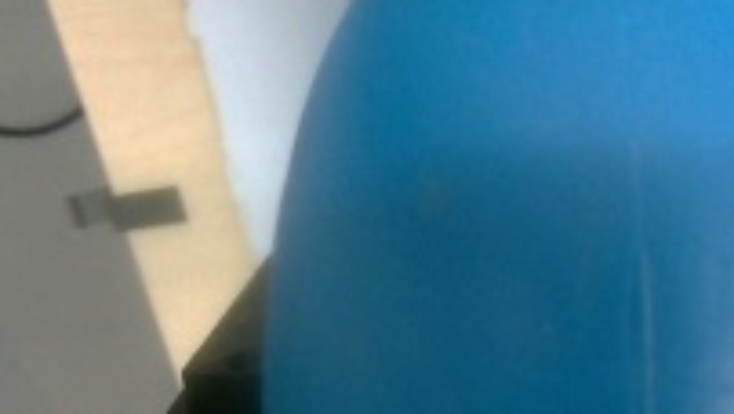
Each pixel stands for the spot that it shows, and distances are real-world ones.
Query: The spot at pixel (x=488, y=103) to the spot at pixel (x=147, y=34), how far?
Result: approx. 404 mm
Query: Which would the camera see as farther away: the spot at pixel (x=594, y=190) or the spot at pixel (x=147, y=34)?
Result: the spot at pixel (x=147, y=34)
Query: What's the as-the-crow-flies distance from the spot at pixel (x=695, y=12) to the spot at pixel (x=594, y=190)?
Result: approx. 20 mm
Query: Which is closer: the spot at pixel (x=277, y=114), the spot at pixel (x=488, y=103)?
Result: the spot at pixel (x=488, y=103)
